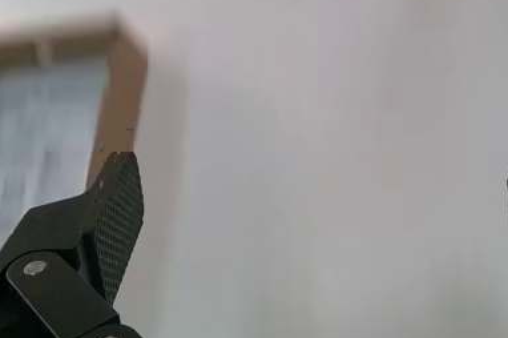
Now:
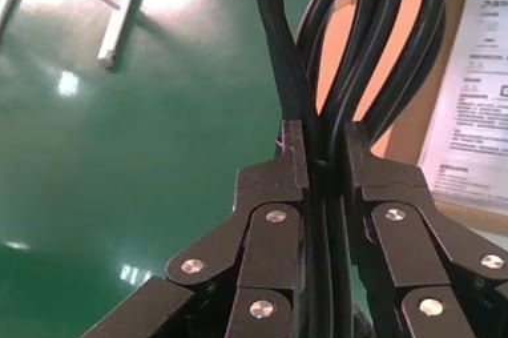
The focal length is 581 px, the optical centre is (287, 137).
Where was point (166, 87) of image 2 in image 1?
out of view
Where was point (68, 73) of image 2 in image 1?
out of view
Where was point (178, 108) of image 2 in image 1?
out of view
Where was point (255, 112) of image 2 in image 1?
out of view
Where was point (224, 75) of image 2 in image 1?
out of view
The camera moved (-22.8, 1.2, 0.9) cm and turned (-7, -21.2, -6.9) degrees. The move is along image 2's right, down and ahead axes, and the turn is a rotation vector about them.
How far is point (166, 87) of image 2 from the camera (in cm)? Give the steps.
In image 1: out of view, so can't triangulate
Depth by eye: about 195.2 cm
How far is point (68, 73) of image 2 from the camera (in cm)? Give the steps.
In image 1: out of view, so can't triangulate
Depth by eye: about 226.0 cm
